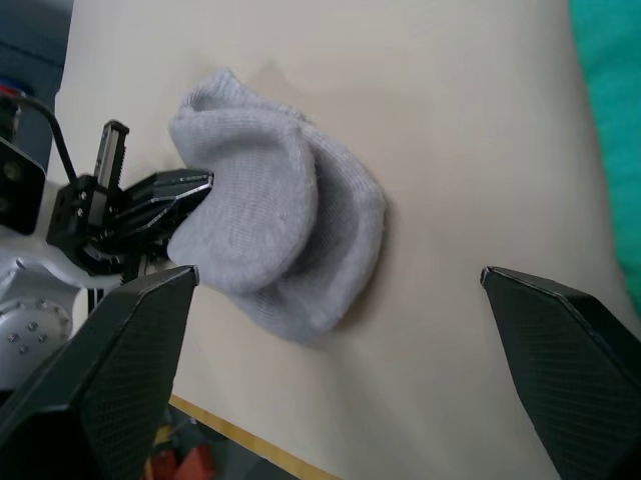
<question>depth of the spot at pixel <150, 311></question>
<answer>around 73 millimeters</answer>
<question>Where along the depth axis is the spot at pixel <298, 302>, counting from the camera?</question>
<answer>around 145 millimeters</answer>
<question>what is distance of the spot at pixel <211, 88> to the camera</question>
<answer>around 188 millimeters</answer>
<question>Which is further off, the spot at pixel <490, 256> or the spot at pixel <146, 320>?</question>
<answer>the spot at pixel <490, 256></answer>
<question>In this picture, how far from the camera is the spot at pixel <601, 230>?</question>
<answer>around 88 millimeters</answer>
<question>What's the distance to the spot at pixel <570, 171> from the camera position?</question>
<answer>around 92 millimeters</answer>
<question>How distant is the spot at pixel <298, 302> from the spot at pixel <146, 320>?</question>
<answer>around 78 millimeters</answer>
